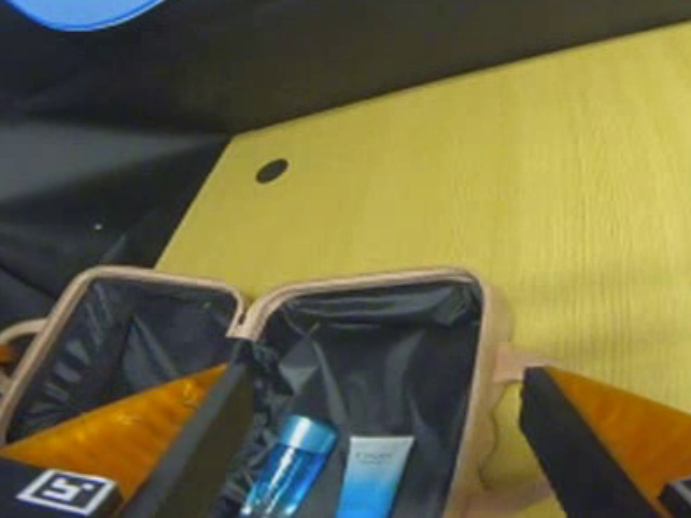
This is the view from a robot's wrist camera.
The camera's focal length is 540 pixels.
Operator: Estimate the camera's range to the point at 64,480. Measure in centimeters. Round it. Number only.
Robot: 8
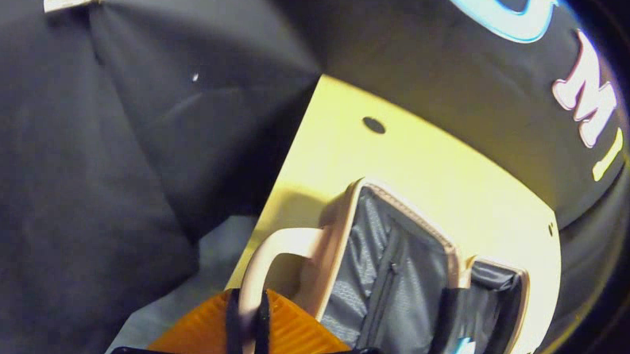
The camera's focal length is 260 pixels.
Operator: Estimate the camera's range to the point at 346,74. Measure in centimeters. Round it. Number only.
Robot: 55
